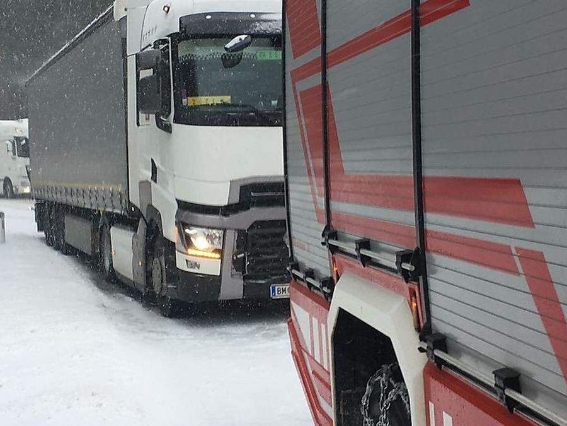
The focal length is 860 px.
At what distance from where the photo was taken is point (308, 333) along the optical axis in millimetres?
4510

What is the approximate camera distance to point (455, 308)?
8.78 ft

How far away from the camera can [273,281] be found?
29.9 ft

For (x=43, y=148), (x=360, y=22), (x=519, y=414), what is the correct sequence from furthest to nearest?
(x=43, y=148)
(x=360, y=22)
(x=519, y=414)

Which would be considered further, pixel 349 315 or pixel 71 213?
pixel 71 213

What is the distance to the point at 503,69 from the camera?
7.56 feet

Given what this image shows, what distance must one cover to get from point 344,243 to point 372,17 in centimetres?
99

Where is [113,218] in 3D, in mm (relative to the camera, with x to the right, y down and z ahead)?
(-2417, 72, 12152)

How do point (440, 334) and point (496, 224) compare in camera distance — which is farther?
point (440, 334)

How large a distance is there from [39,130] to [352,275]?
16.9 meters

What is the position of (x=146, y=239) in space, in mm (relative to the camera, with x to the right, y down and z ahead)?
(-1596, 308, 9988)

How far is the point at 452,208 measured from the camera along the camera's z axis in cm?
264

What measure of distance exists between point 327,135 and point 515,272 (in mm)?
1824

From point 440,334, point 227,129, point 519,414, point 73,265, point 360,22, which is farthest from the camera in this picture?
point 73,265

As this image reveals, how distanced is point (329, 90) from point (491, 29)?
62.3 inches

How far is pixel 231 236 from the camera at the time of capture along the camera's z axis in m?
8.86

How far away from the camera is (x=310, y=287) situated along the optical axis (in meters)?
4.42

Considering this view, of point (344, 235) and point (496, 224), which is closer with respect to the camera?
point (496, 224)

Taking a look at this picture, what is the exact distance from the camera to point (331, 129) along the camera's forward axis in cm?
389

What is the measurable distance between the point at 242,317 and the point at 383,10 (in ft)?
23.0

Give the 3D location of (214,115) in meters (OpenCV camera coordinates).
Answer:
(-0.70, -0.99, 8.76)

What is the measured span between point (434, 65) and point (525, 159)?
2.35 ft

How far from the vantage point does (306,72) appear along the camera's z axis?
431cm
